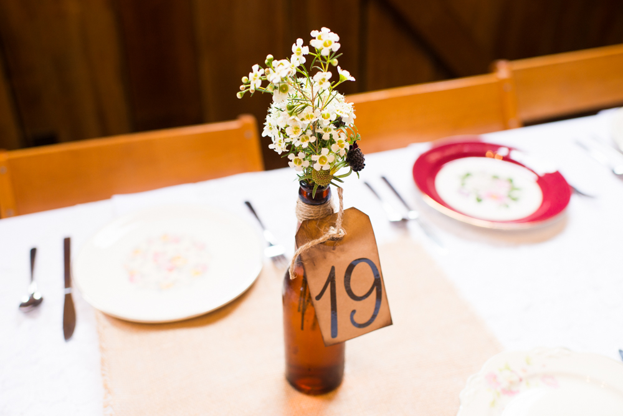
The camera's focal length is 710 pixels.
The amber glass bottle or the knife at (x=68, y=294): which one is nearer the camera?
A. the knife
B. the amber glass bottle

B

Quick one: depth of the flower bouquet?
A. 13 inches
B. 50 inches
C. 96 inches
D. 26 inches

D

Depth estimate for the white plate with floral pattern at (x=167, y=263), please.
A. 37 inches
B. 207 inches
C. 117 inches
D. 66 inches

A

Compared with the red rimmed plate at (x=490, y=184), is the kraft paper tag farther from the camera?
A. Yes
B. No

B

Tell which is farther away: point (x=85, y=286) or point (x=569, y=220).
A. point (x=569, y=220)
B. point (x=85, y=286)

A

Point (x=487, y=107): more than 80 inches from the lens or not?
A. Yes
B. No

B

So how far is the red rimmed plate at (x=490, y=184) from the kraft paper tag at (x=344, y=277)?
A. 26 inches
B. 13 inches
C. 18 inches

C

How far would I have to move to get from the flower bouquet at (x=309, y=111) to the white plate with floral pattern at (x=167, y=263) in a straight line?
A. 9 inches
B. 15 inches

B

